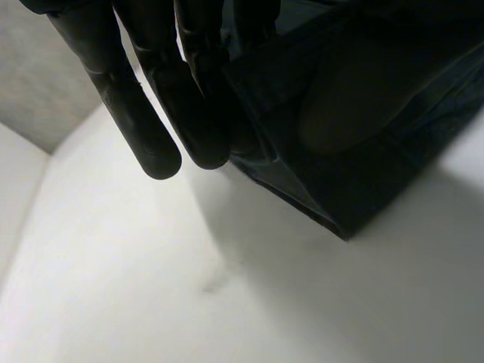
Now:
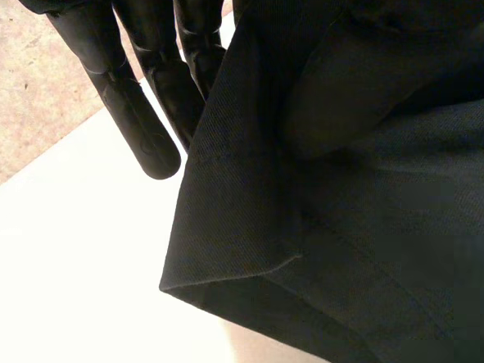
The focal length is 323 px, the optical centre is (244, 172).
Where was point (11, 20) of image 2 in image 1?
out of view
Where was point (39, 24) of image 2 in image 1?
out of view
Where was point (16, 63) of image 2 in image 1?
out of view
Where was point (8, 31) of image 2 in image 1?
out of view
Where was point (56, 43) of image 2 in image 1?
out of view
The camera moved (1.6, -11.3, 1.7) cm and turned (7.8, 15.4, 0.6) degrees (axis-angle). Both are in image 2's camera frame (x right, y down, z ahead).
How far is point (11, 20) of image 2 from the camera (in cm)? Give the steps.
Same point in image 1: out of view, so can't triangulate
Depth ≈ 47.9 cm
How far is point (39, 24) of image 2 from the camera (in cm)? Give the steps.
Same point in image 1: out of view, so can't triangulate
Depth ≈ 50.0 cm
